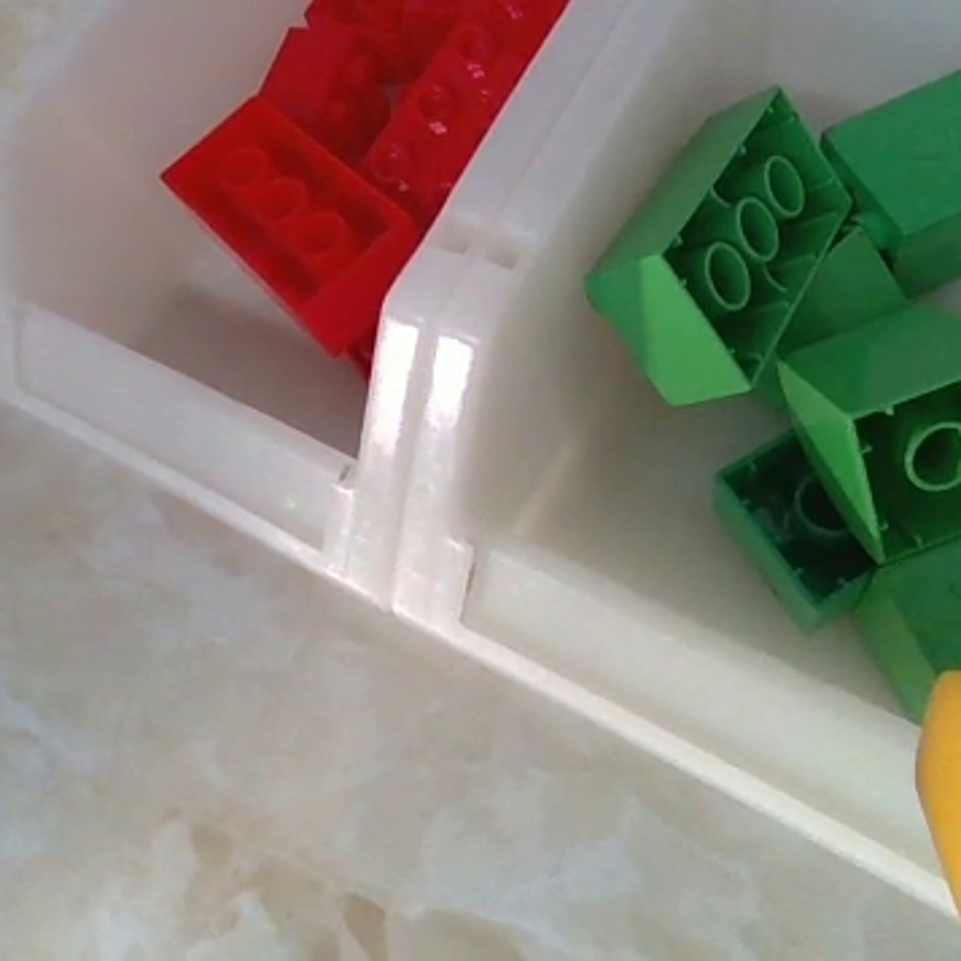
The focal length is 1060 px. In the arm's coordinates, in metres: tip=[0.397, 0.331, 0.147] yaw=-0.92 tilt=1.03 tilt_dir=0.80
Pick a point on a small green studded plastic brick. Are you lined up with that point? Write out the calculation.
Small green studded plastic brick: at (948, 170)
Where the gripper would land, going straight down: (583, 867)
Gap right in the picture ≈ 0.090 m
Gap up in the picture ≈ 0.124 m
Picture right, in the arm's axes = (cos(yaw), sin(yaw)) = (cos(-0.92), sin(-0.92)) = (0.606, -0.796)
Picture up, in the arm's axes = (-sin(yaw), cos(yaw)) = (0.796, 0.606)
Move = gap right × picture right + gap up × picture up = 0.090 × (0.606, -0.796) + 0.124 × (0.796, 0.606) = (0.153, 0.004) m
Target = tip + move = (0.397, 0.331) + (0.153, 0.004) = (0.550, 0.335) m
Length of the move = √(0.153² + 0.004²) = 0.153 m
Lined up (within 0.02 m)? 0.153 ≥ 0.02, so no
